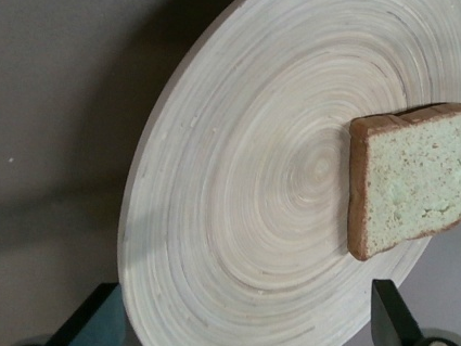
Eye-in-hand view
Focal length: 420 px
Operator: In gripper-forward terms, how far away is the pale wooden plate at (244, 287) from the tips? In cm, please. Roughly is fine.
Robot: Approximately 11 centimetres
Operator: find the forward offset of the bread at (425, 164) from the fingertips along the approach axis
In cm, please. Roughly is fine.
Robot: Approximately 16 centimetres
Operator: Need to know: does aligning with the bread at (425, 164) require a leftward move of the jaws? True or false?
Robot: False
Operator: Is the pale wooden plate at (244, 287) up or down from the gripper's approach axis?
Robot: Down
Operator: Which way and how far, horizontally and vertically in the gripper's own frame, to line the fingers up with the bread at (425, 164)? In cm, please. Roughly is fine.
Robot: Right by 13 centimetres and up by 2 centimetres
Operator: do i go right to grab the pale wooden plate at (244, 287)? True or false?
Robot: False
